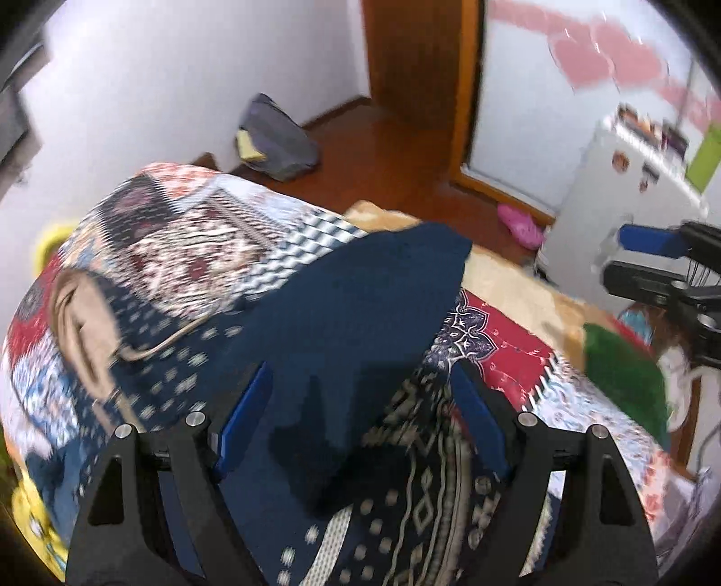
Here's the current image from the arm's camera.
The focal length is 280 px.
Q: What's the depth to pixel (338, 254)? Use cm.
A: 23
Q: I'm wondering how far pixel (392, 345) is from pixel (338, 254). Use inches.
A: 4
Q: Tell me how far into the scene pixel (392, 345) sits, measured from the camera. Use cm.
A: 18
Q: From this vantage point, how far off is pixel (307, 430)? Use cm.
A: 15
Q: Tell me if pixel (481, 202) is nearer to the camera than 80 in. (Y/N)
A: Y
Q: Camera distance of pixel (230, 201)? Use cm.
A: 37
